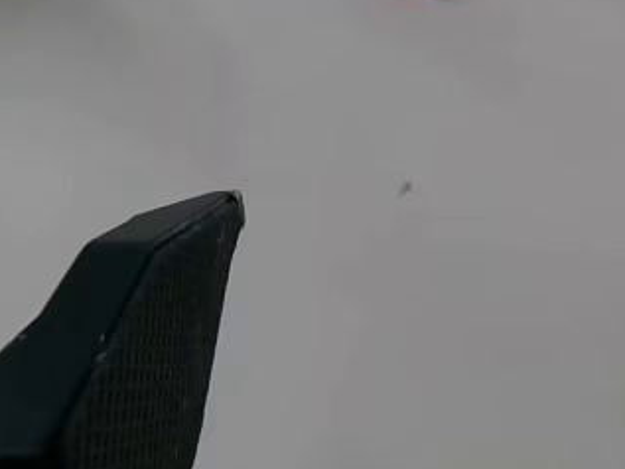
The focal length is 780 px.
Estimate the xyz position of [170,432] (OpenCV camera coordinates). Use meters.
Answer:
(-0.013, 0.019, 0.080)

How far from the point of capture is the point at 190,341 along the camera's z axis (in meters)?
0.085

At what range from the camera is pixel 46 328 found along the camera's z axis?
71 millimetres

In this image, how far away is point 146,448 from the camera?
75 mm

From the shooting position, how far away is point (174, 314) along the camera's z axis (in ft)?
0.264

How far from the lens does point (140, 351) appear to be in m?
0.073

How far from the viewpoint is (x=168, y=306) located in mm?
79

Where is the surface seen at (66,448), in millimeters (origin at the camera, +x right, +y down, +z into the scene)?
(-18, 15, 62)

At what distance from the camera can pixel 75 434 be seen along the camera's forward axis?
6.3 centimetres

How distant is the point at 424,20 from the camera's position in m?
0.305

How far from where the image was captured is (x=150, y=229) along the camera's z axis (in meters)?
0.087
